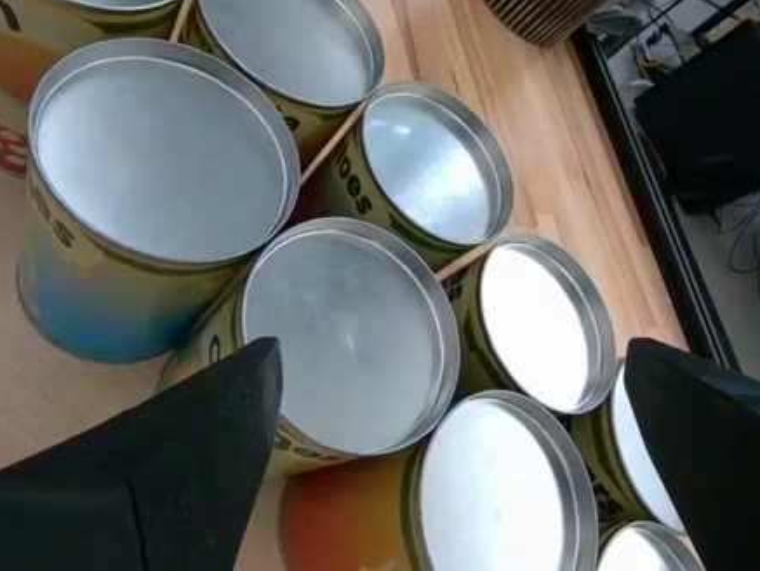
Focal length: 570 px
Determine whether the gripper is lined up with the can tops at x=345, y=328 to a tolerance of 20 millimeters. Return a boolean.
false

